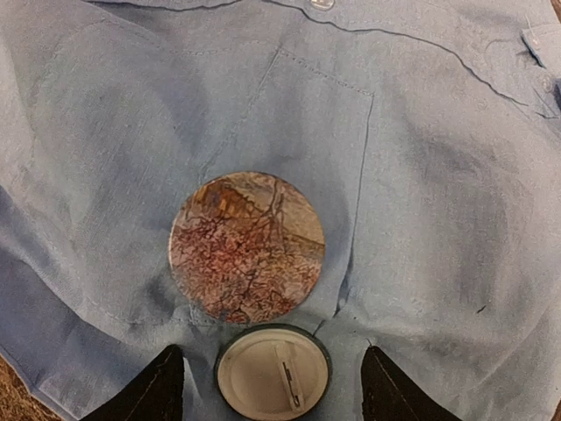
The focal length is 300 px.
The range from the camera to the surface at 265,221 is 3 inches.
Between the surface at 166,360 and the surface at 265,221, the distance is 2 inches.
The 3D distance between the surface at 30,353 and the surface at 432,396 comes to 6 inches.
